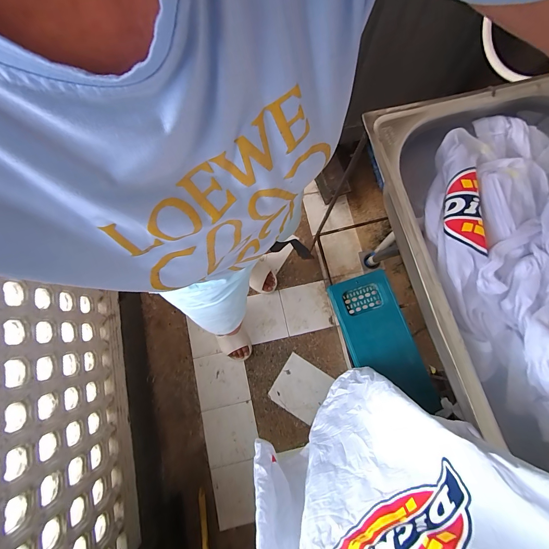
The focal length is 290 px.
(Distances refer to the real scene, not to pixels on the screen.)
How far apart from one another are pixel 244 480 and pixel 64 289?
89.8 centimetres

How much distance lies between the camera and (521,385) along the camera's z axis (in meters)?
0.415

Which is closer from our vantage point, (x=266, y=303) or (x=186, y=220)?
(x=186, y=220)

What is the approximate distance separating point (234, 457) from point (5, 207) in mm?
1166

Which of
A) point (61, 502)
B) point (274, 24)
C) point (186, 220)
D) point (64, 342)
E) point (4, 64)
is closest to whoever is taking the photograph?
point (4, 64)

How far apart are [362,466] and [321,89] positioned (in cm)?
54.4

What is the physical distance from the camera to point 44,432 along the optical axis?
2.214 feet

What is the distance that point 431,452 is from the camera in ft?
1.300

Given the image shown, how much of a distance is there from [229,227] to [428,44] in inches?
43.16

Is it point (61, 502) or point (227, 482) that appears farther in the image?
point (227, 482)

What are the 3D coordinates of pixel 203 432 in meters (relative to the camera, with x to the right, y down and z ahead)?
(-0.269, 0.594, 1.111)

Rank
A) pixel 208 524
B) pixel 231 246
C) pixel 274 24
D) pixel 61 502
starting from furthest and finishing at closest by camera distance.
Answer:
pixel 208 524 → pixel 61 502 → pixel 231 246 → pixel 274 24

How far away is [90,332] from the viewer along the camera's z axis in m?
0.928

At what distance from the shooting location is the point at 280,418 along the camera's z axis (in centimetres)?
113.3

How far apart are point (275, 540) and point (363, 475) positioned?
165 millimetres

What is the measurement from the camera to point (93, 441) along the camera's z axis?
0.846m

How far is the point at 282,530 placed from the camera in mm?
486

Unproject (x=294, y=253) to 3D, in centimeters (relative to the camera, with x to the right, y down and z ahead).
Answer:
(8.3, -9.3, 124.5)

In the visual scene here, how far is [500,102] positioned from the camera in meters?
0.472

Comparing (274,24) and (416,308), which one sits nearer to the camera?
(274,24)

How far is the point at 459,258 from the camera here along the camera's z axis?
424 millimetres

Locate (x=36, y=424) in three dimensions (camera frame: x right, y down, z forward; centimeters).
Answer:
(-53.6, 33.6, 65.0)

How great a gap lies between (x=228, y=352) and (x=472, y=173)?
3.146ft
